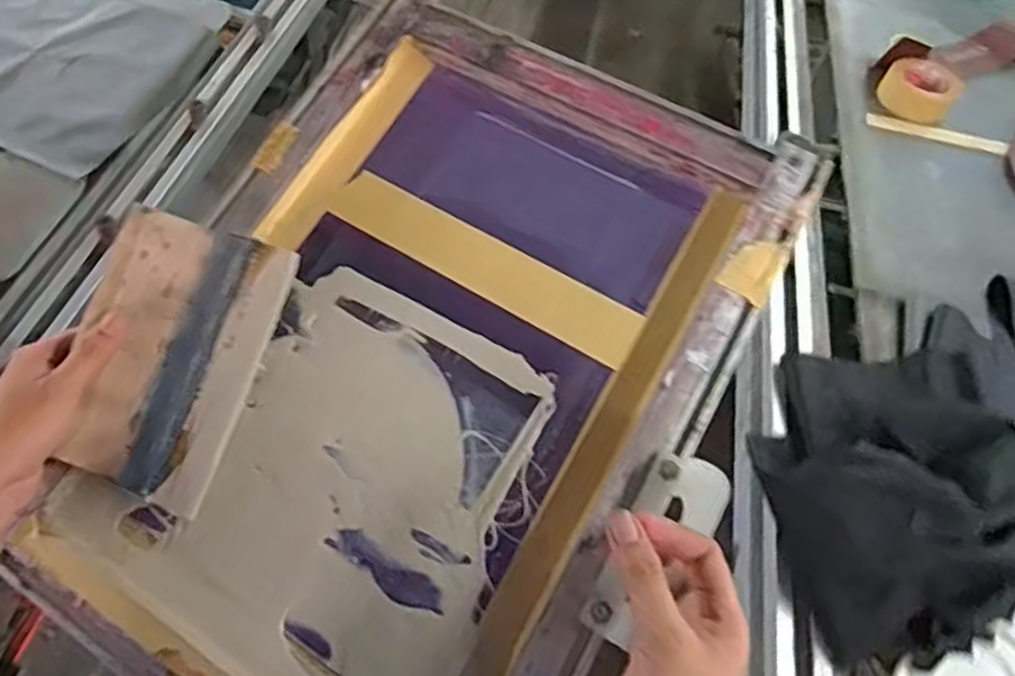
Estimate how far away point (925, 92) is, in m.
1.19
